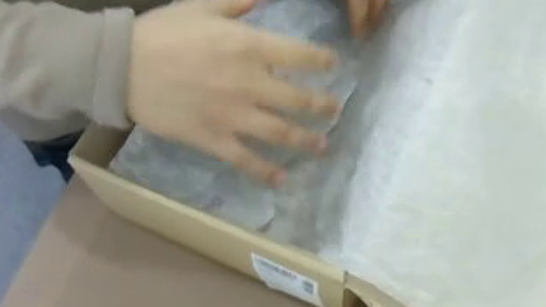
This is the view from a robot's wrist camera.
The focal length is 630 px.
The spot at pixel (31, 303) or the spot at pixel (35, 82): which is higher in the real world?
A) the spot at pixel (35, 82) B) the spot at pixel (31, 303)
A

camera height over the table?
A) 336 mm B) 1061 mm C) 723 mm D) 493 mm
D

